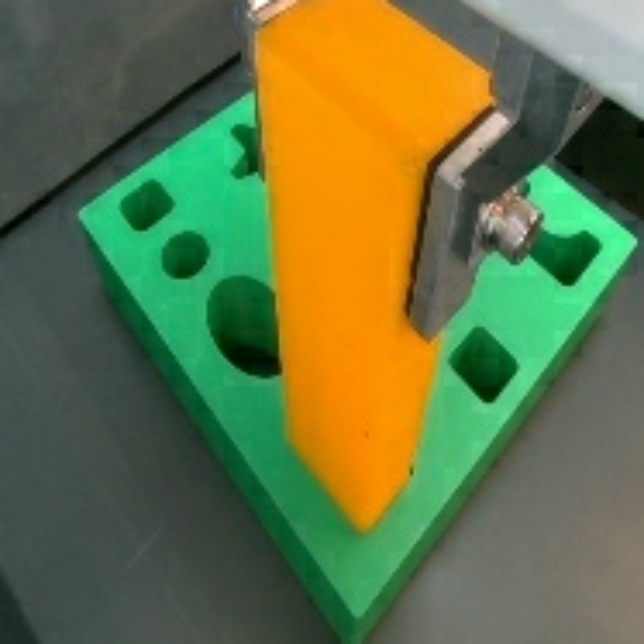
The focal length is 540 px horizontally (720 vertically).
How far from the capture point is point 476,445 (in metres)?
0.243

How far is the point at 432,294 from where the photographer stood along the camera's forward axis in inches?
4.98

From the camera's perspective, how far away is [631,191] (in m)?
0.377

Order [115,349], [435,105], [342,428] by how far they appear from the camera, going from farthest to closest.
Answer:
[115,349]
[342,428]
[435,105]

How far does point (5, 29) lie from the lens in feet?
1.182

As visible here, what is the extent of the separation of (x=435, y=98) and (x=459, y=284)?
3.4 cm

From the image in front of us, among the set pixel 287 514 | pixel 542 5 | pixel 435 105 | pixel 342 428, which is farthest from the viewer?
pixel 287 514

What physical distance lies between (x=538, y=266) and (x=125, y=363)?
0.240 meters

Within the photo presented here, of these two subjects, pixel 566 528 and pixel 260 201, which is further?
pixel 260 201

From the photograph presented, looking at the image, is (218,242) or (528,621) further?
(218,242)

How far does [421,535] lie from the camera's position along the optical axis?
22.5 centimetres

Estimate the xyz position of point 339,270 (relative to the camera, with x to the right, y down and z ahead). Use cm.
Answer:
(0.5, -1.0, 14.4)

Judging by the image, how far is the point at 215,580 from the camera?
262mm

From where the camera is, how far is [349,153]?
0.119 meters

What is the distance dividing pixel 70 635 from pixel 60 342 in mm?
133

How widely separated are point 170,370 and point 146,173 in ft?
0.313

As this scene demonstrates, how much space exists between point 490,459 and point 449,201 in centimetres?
19.1

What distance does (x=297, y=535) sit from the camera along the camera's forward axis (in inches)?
8.83

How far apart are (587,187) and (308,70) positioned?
1.122 ft

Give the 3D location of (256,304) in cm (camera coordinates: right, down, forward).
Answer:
(-3.6, -0.7, 29.9)

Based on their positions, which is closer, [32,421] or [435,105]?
[435,105]

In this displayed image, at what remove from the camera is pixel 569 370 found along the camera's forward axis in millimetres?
321

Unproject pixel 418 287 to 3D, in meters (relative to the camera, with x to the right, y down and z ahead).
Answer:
(0.023, -0.006, 0.130)
